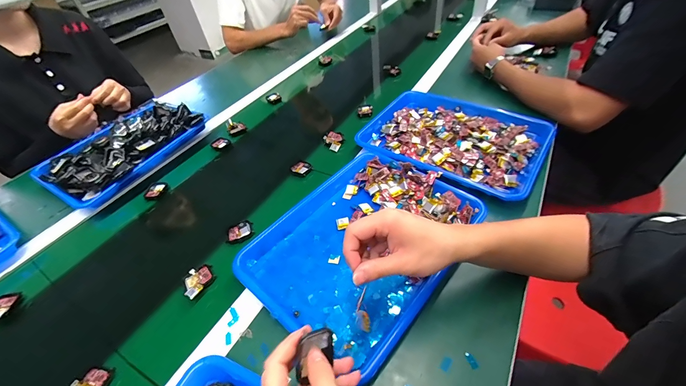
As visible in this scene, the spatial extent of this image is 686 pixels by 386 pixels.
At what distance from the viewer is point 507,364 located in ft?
1.087

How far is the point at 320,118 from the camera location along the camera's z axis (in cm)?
139.4

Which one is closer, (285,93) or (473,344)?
(473,344)

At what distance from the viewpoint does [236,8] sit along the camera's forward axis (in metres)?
1.096

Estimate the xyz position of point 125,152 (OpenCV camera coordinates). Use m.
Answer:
(-0.459, -0.085, 0.624)

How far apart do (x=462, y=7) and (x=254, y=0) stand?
907 mm

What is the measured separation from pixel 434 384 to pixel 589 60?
0.844 metres

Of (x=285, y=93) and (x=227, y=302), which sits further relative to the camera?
(x=285, y=93)

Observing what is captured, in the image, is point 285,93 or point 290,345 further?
point 285,93

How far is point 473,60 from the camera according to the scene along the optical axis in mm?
758

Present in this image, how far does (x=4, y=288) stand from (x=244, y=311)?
0.406 meters

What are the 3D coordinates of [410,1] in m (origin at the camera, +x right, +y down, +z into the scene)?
(0.479, -1.364, 2.102)

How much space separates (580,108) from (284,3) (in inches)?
42.68

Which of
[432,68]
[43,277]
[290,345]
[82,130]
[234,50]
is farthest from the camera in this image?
[432,68]

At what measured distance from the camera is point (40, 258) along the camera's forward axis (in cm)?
51.1

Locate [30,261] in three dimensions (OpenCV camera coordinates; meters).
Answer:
(-0.538, 0.118, 0.507)

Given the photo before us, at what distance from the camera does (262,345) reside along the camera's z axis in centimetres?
37.0

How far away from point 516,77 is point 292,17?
0.756 m

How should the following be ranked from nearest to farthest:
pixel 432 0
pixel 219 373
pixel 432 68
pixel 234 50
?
pixel 219 373 → pixel 234 50 → pixel 432 68 → pixel 432 0

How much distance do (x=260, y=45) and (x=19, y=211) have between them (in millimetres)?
867

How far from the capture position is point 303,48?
1.280m

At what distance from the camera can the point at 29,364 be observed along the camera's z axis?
0.457 meters

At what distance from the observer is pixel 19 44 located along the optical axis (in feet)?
2.260
